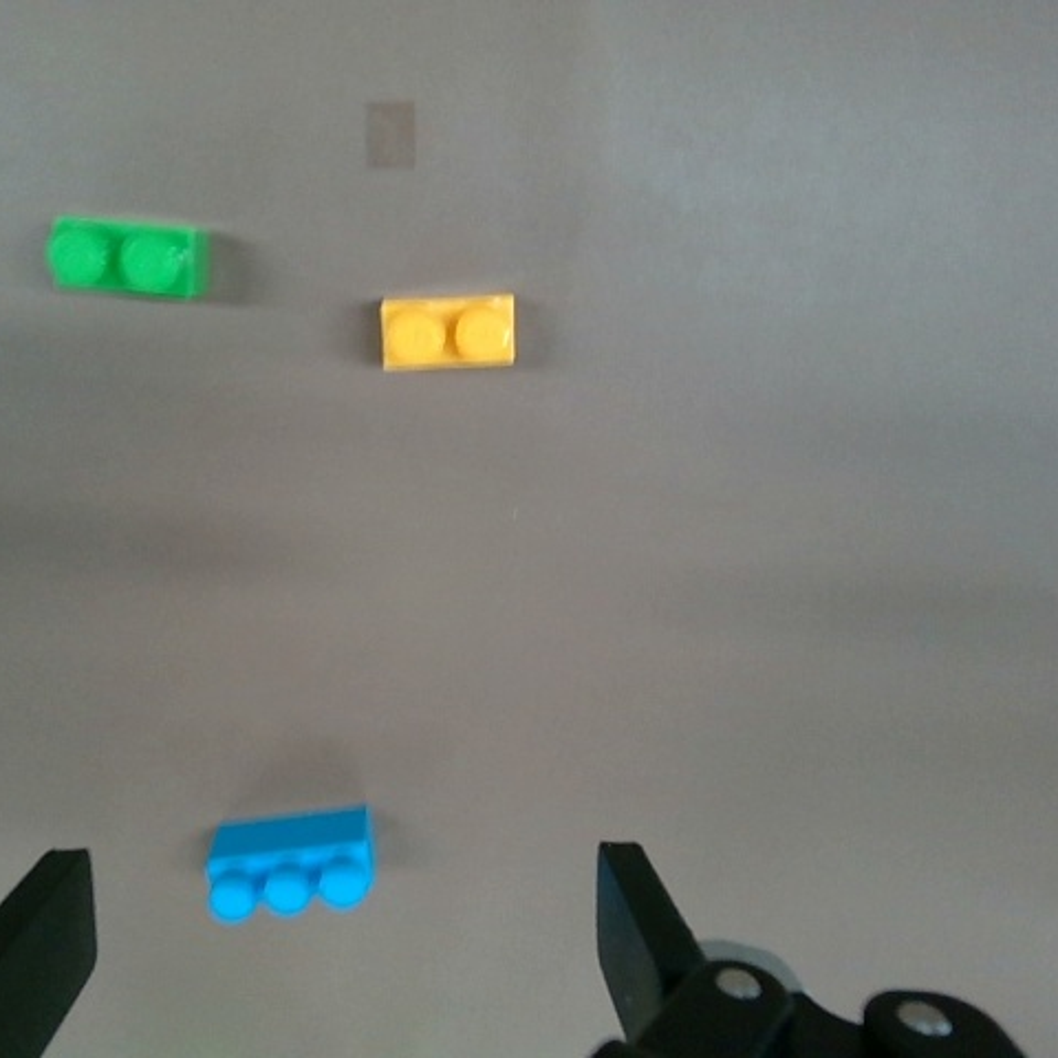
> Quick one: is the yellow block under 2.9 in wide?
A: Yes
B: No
A
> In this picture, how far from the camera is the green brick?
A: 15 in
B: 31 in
A
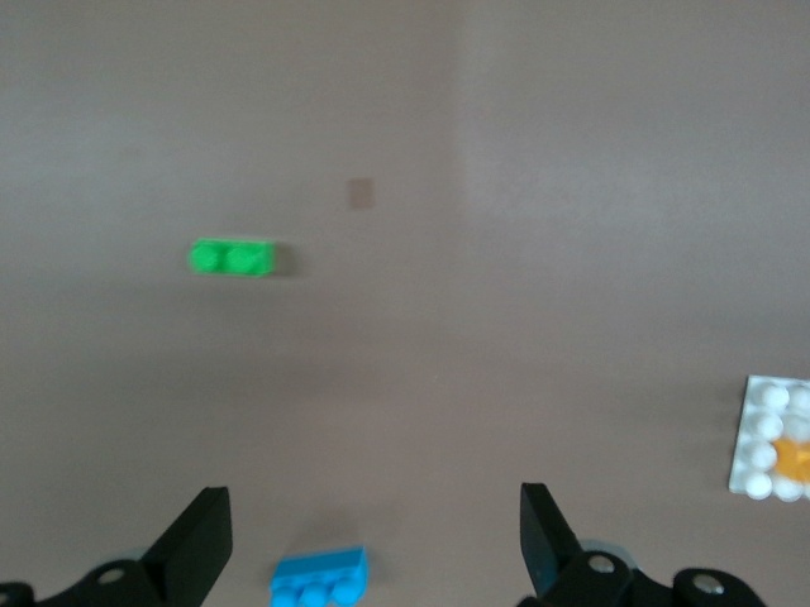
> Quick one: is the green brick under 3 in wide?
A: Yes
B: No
A
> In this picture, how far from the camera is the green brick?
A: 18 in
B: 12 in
A
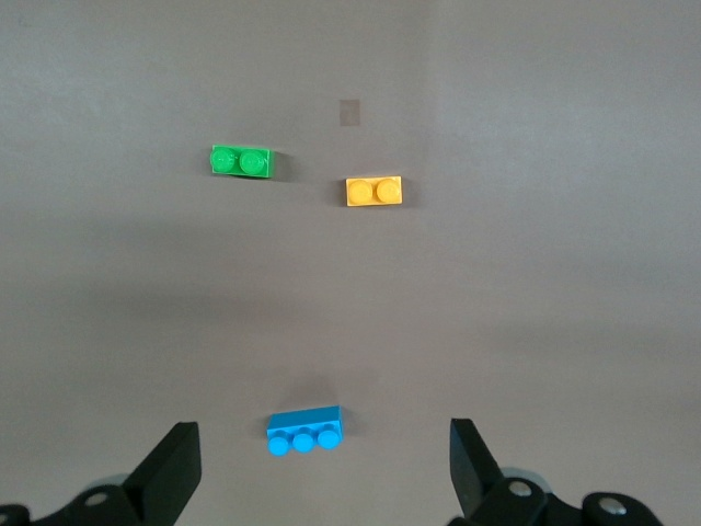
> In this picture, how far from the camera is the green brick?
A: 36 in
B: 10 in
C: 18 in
C
